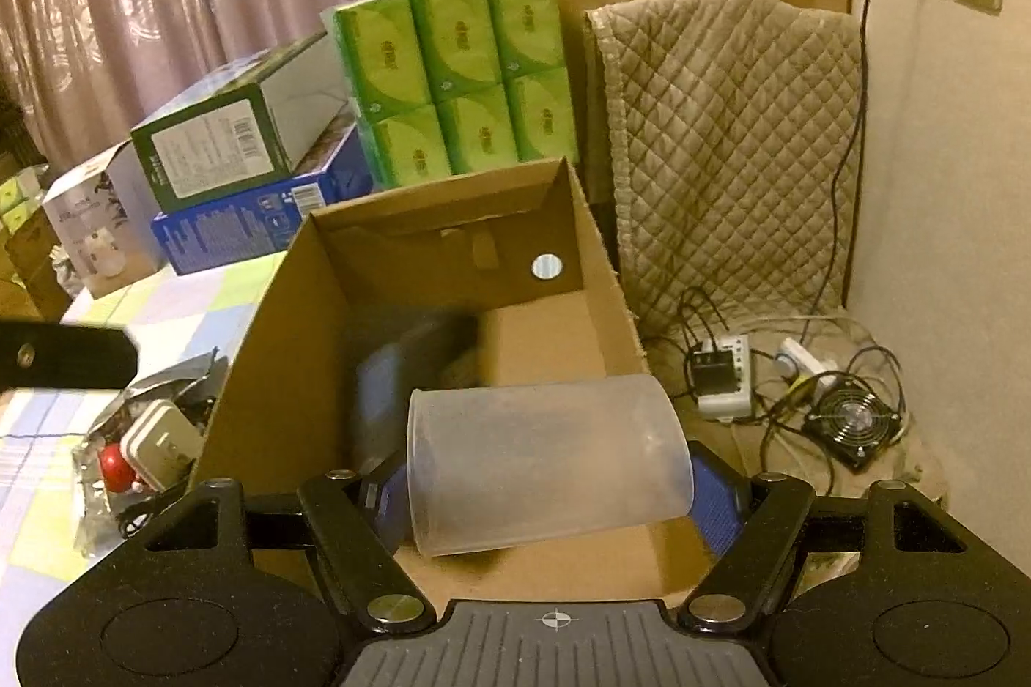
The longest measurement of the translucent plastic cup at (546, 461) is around 64 mm.
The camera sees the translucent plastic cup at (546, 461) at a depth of 120 mm.
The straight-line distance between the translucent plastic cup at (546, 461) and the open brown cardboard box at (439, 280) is 356 mm.
